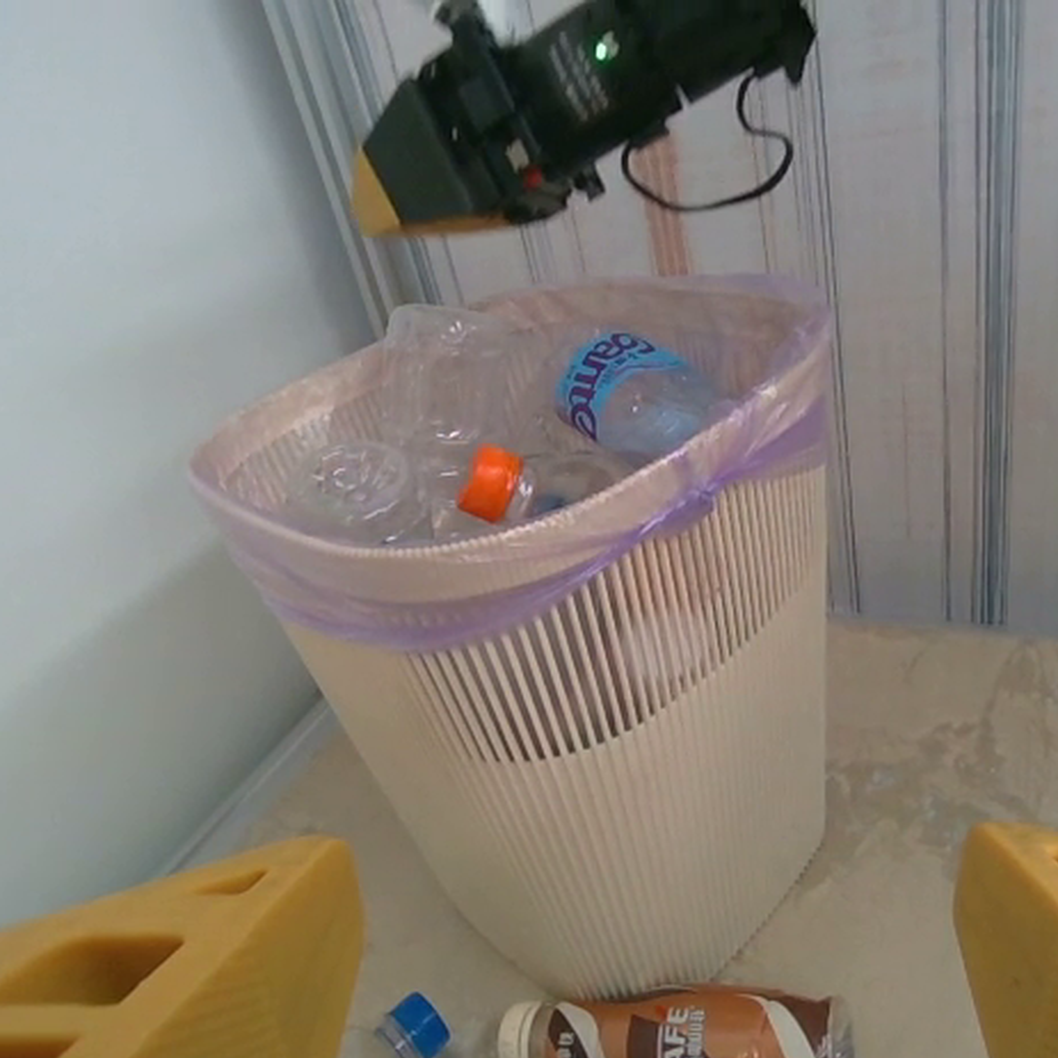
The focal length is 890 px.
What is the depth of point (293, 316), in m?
0.749
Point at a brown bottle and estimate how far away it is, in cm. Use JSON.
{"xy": [686, 1047], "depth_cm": 37.7}
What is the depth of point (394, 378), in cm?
48.8
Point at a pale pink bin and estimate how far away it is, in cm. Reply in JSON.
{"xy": [583, 778], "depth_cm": 35.3}
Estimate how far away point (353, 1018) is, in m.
0.475
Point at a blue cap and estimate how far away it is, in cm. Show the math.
Location: (407, 1029)
Endpoints: (401, 1001), (442, 1050)
Size in pixels = sqrt((442 - 401)**2 + (1050 - 1001)**2) = 64 px
Actual size ~ 3.1 cm
Depth = focal length * actual size / size in pixels = 890 * 3.1 / 64 = 43.1 cm
